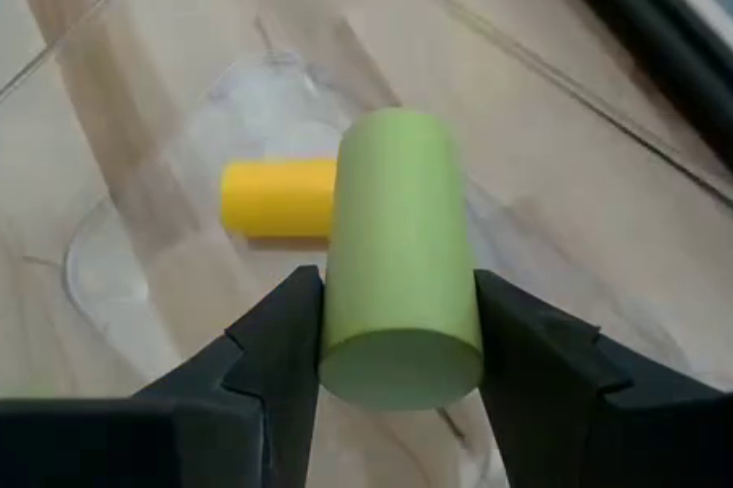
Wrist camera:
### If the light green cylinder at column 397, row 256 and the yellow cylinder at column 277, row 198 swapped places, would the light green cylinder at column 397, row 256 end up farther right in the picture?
No

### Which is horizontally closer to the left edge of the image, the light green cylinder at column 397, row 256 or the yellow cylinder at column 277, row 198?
The yellow cylinder

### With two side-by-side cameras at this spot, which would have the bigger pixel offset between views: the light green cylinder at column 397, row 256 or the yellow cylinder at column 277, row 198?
The light green cylinder

